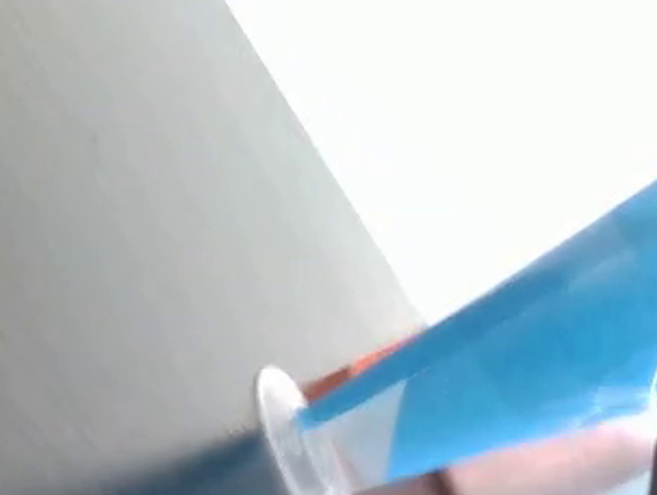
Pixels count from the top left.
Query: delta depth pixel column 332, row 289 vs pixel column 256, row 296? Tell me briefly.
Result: by 5.3 in
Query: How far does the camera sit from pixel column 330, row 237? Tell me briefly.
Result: 23.3 in, roughly.
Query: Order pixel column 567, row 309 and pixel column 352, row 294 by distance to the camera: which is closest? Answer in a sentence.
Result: Pixel column 567, row 309 is nearer.
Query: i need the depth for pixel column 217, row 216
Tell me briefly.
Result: 15.8 in from the camera.
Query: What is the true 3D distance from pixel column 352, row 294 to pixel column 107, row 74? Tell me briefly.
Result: roughly 9.1 in
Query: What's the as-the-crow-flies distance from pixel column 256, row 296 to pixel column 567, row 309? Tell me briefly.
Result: Approximately 4.4 in.
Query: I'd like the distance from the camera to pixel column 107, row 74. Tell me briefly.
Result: Depth: 14.2 in.
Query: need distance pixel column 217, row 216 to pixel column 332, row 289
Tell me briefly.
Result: Roughly 5.4 in in a straight line.
